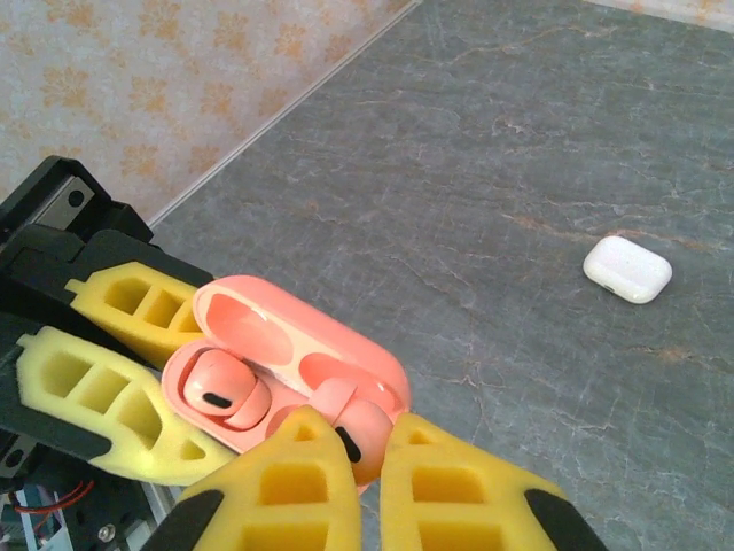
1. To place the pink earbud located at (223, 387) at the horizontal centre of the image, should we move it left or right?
right
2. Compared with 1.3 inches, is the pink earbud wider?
no
